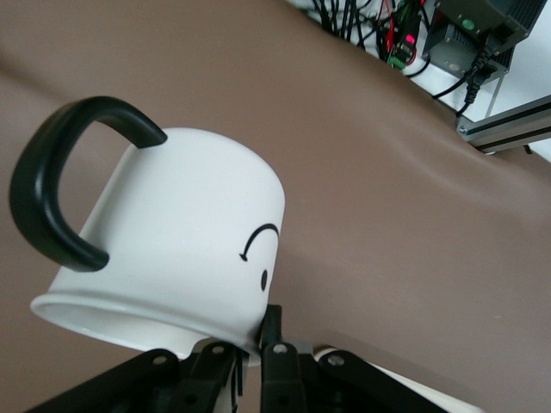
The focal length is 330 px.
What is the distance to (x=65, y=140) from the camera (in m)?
0.094

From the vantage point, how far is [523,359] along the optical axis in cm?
53.8

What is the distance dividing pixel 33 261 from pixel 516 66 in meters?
0.775

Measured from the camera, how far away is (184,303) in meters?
0.108

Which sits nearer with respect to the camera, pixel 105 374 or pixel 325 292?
pixel 105 374

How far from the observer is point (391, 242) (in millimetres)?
489

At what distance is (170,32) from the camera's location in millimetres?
424

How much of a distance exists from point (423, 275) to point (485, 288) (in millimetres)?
118

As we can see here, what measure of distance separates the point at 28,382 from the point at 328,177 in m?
0.431

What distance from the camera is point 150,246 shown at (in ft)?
0.371

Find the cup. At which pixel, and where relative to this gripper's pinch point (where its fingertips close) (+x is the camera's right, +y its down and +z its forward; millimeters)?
[186, 249], offset (-22, -48, -48)

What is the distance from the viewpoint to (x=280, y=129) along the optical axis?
17.88 inches

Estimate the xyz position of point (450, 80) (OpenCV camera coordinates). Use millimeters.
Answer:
(278, -210, 534)

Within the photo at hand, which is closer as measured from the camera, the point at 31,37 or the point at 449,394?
the point at 31,37

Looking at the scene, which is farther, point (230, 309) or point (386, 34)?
point (386, 34)

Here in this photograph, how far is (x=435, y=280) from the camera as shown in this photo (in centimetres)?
50.4

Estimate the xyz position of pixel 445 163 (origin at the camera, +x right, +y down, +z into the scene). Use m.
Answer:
(0.262, -0.072, 0.519)

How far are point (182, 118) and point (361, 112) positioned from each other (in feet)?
0.827
